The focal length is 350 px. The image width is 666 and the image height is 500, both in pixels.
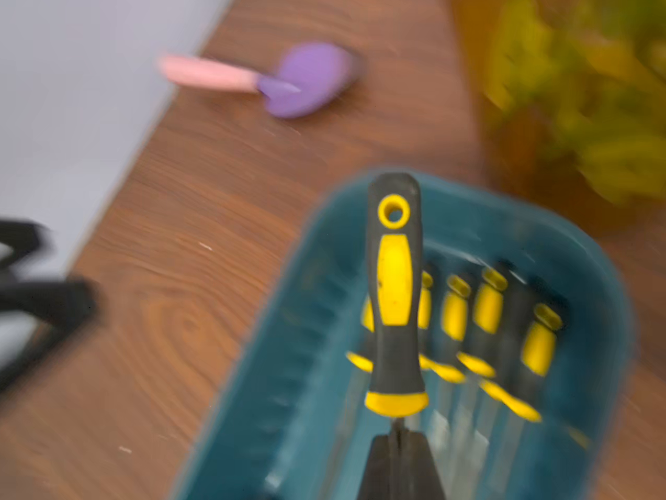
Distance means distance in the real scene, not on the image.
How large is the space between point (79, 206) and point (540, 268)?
1.574 ft

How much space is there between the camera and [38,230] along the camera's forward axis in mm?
201

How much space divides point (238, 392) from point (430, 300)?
0.125 m

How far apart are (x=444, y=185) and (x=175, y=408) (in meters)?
0.265

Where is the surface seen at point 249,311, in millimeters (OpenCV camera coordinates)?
(-65, 47, 298)

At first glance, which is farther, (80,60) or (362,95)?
(80,60)

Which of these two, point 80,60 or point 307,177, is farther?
point 80,60

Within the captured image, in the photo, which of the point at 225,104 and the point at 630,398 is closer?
the point at 630,398

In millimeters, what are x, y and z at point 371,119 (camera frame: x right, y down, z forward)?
(36, -107, 309)

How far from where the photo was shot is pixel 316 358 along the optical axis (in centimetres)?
24.8

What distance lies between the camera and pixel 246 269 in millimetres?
314

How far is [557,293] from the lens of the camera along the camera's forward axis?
0.594 feet

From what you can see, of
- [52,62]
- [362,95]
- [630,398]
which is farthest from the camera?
[52,62]

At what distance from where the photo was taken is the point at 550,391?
176 millimetres

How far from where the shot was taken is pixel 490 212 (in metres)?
0.174

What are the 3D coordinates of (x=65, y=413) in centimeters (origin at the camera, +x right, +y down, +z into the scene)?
(-23.8, 13.8, 35.2)

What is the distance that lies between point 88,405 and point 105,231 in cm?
16.8

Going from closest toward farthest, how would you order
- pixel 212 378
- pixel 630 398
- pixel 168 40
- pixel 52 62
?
1. pixel 630 398
2. pixel 212 378
3. pixel 52 62
4. pixel 168 40

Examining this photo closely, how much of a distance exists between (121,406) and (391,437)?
0.320m

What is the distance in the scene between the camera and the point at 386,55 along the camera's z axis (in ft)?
1.073

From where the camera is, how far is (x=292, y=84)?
1.169ft

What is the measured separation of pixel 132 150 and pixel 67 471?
1.049 feet

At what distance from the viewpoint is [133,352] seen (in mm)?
340
